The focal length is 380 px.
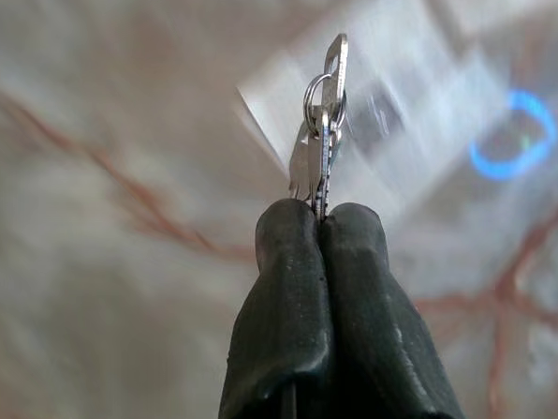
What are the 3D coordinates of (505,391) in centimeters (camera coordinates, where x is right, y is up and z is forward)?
(14.8, -11.9, 24.0)

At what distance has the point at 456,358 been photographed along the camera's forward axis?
0.752 ft

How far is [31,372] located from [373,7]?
25.9 cm

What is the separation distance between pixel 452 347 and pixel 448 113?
0.140 meters

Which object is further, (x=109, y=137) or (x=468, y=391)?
(x=468, y=391)

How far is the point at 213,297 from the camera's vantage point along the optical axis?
0.204 m

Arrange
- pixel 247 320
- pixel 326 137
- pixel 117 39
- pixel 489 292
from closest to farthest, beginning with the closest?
1. pixel 247 320
2. pixel 326 137
3. pixel 117 39
4. pixel 489 292

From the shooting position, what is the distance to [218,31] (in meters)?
0.166

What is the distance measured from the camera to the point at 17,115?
0.171 meters

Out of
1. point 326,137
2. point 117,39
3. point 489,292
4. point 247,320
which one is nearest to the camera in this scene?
point 247,320

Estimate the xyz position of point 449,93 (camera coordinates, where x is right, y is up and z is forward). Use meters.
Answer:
(0.083, 0.056, 0.181)

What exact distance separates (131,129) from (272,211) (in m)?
0.111

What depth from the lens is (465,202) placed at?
198 mm

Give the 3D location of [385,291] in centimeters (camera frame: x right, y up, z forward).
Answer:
(1.8, -1.4, 6.2)

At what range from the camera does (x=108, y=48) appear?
0.165 m

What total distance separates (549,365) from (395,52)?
0.220 meters

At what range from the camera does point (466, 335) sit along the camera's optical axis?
0.737ft

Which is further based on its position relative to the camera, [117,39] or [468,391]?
[468,391]

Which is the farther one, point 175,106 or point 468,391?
point 468,391

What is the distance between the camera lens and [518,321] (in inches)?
8.84

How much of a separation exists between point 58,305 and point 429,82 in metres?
0.219

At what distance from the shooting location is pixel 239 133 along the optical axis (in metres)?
0.179

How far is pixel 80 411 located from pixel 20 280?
3.44 inches
